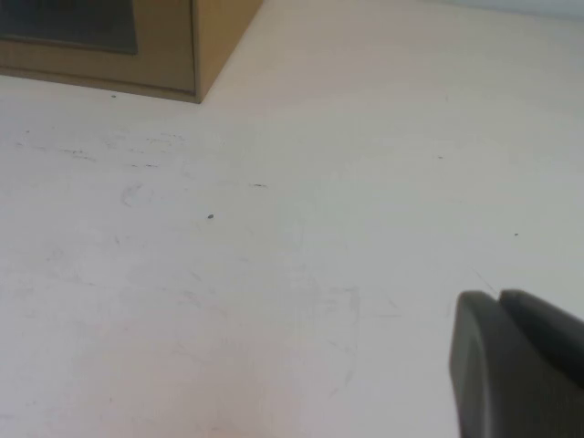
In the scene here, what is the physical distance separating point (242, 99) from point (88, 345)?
0.267 metres

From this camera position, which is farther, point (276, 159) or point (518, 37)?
point (518, 37)

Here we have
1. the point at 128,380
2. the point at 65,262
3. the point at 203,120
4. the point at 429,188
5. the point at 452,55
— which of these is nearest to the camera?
the point at 128,380

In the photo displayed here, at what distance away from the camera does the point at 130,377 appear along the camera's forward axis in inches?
10.14

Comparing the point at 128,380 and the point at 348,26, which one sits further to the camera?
the point at 348,26

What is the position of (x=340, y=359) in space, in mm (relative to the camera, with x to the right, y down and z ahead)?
(27, 66, 270)

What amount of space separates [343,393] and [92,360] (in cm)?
11.9

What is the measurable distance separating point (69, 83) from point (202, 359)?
0.315 metres

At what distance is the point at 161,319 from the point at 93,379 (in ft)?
0.143

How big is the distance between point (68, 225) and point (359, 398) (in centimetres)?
20.1

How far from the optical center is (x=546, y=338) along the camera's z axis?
74 millimetres

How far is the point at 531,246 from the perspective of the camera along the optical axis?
0.341m

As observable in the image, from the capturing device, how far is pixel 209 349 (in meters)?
0.271

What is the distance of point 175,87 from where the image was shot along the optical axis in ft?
1.498

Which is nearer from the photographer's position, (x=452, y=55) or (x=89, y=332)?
(x=89, y=332)

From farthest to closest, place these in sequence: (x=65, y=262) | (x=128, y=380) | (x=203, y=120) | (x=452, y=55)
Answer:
1. (x=452, y=55)
2. (x=203, y=120)
3. (x=65, y=262)
4. (x=128, y=380)

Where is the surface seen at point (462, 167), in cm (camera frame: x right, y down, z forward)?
(13.0, -4.3, 40.6)

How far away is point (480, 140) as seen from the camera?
43.7 cm

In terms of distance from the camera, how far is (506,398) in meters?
0.049

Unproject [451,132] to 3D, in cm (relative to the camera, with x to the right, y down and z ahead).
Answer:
(13.4, -7.4, 44.4)

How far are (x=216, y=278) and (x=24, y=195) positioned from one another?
0.147 m

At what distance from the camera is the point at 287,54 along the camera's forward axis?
549mm

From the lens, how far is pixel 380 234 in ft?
1.129
